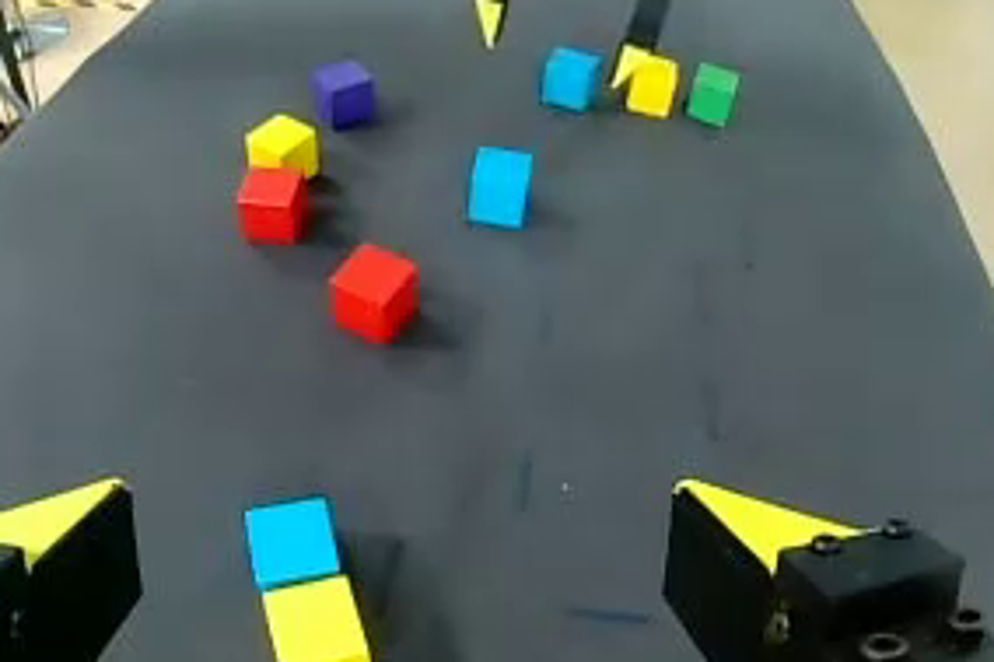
Query: Would the red cube at pixel (379, 285) go between two walls 2cm apart?
Result: No.
